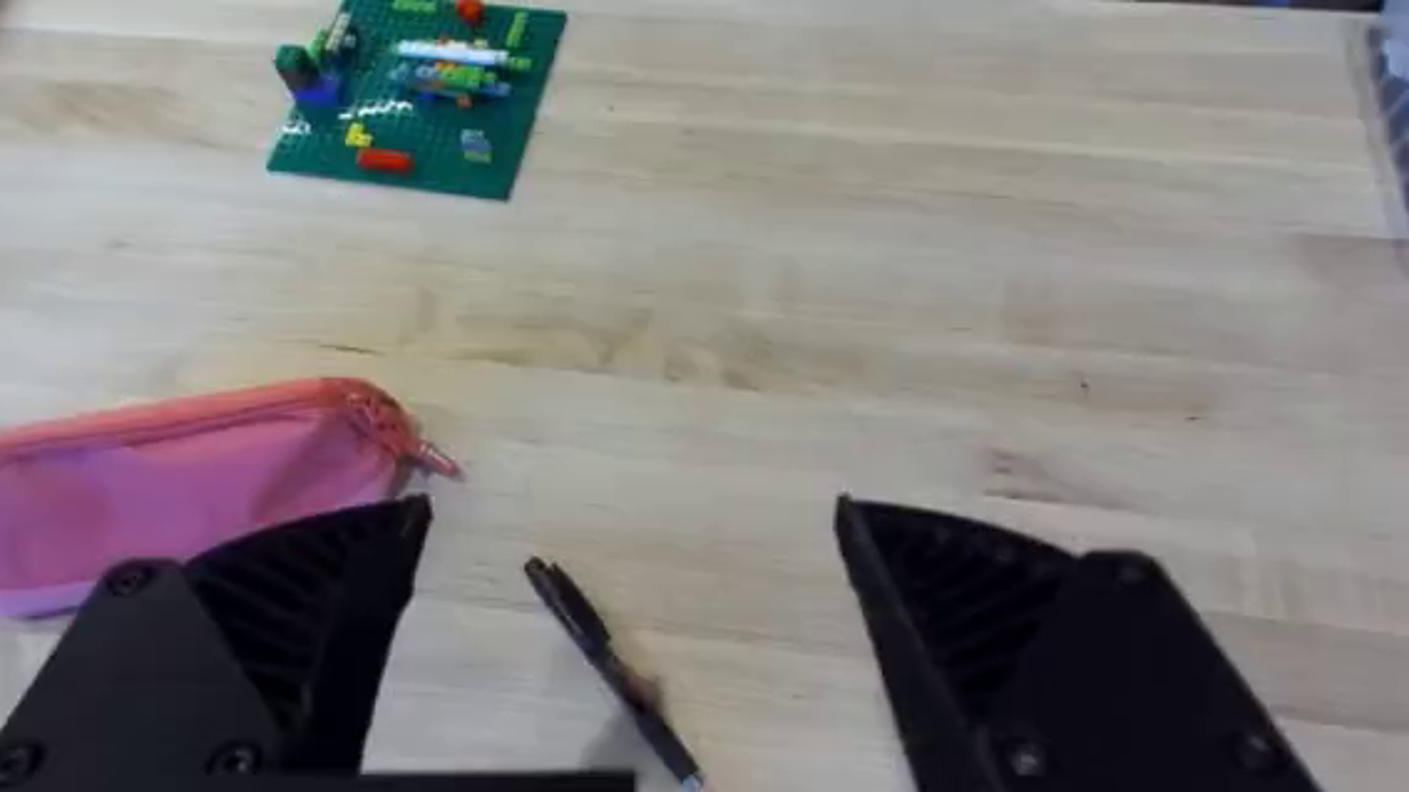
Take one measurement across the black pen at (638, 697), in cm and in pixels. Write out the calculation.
Real size ~ 13.3 cm
Opposite edges: (535, 557), (705, 787)
Size in pixels = sqrt((705 - 535)**2 + (787 - 557)**2) = 286 px
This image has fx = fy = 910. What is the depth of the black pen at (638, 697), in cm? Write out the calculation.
Depth = focal length * real size / size in pixels = 910 * 13.3 / 286 = 42.3 cm
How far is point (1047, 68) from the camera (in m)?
0.57
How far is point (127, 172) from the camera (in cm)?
58.6
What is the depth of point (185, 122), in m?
0.60
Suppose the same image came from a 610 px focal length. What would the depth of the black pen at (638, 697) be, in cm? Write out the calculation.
Depth = focal length * real size / size in pixels = 610 * 13.3 / 286 = 28.4 cm
